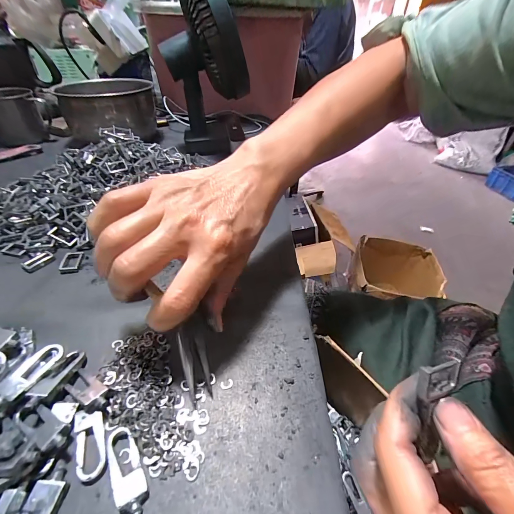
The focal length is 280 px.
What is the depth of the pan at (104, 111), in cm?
51.7
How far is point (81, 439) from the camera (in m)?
0.16
